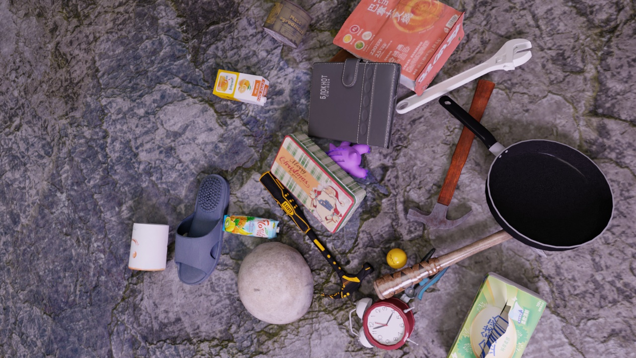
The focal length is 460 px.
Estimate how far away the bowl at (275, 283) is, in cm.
95.1
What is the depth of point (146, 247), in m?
1.03
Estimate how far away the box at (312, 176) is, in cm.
94.1
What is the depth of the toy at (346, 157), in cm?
94.4
